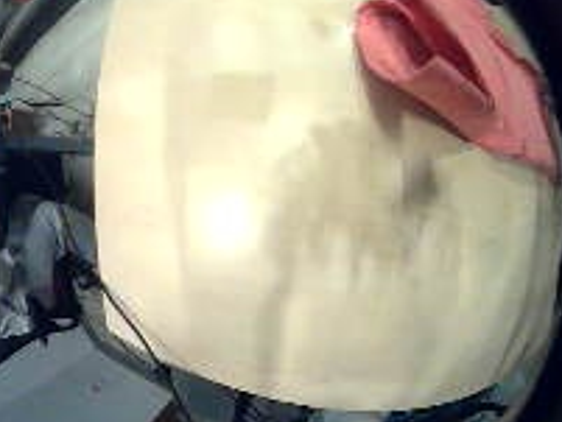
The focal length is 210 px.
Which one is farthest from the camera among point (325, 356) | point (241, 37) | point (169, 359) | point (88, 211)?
point (88, 211)

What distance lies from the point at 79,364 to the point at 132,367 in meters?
0.461

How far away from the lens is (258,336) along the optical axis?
0.694ft

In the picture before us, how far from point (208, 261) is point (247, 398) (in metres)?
0.228

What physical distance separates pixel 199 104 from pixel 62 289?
1080mm

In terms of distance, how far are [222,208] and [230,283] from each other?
8.0 centimetres

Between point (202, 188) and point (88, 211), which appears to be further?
point (88, 211)

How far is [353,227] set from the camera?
191 mm

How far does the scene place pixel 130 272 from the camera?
8.71 inches

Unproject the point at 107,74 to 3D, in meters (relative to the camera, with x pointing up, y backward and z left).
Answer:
(0.206, -0.192, 0.222)

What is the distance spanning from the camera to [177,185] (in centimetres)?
20.1

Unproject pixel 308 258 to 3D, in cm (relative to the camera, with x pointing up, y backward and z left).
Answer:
(-4.3, -19.7, -2.7)

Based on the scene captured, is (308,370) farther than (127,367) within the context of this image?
No

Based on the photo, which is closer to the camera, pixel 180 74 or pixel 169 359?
pixel 180 74

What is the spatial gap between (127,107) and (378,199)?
0.965 feet

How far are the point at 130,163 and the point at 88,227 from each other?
2.941 ft

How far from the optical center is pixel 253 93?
18.5cm

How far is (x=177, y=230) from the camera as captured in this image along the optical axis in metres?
0.207

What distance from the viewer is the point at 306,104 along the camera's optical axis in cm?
18.3

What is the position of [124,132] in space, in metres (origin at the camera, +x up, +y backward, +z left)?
(0.104, -0.200, 0.185)

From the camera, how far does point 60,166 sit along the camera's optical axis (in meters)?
1.037

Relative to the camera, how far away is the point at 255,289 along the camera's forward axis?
0.675 ft

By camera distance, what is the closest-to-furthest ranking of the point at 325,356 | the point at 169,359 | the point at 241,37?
1. the point at 241,37
2. the point at 325,356
3. the point at 169,359
